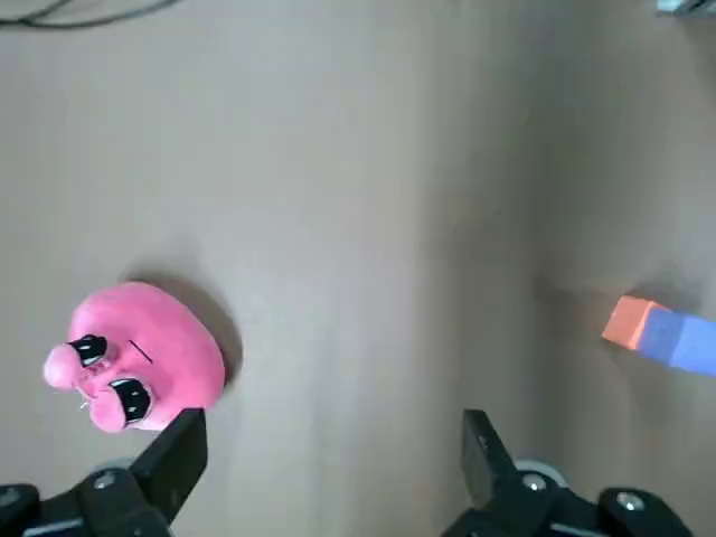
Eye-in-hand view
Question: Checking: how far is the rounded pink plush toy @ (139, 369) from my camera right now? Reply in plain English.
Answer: That's 45.9 centimetres.

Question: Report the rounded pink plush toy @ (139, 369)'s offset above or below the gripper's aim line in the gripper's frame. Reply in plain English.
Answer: It's 8.8 centimetres down.

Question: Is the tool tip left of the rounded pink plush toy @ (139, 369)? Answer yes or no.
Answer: No

